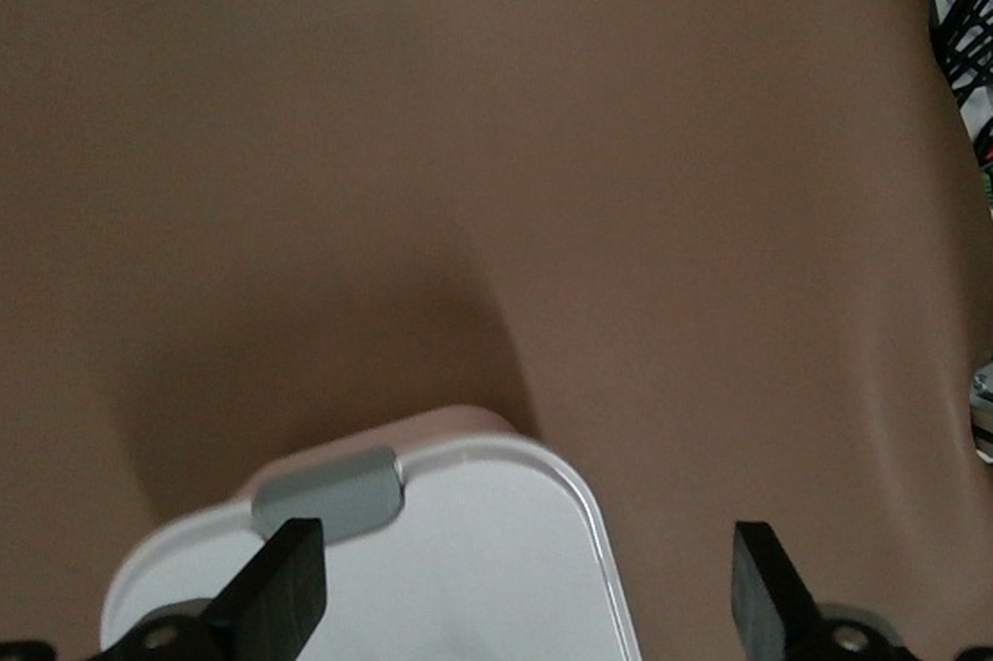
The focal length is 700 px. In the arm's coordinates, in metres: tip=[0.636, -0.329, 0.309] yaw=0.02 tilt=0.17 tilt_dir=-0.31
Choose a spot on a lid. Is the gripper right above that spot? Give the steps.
Lid: at (481, 602)
Where the gripper would land: (481, 323)
Error right in the picture ≈ -0.009 m
Error up in the picture ≈ -0.111 m
Picture right, in the arm's axes = (cos(yaw), sin(yaw)) = (cos(0.02), sin(0.02)) = (1.000, 0.020)
Picture up, in the arm's axes = (-sin(yaw), cos(yaw)) = (-0.020, 1.000)
Move = error right × picture right + error up × picture up = -0.009 × (1.000, 0.020) + (-0.111) × (-0.020, 1.000) = (-0.007, -0.111) m
New position = tip + move = (0.636, -0.329) + (-0.007, -0.111) = (0.629, -0.440) m
Distance to move = √((-0.007)² + (-0.111)²) = 0.111 m
Lined up (within 0.02 m)? 0.111 ≥ 0.02, so no
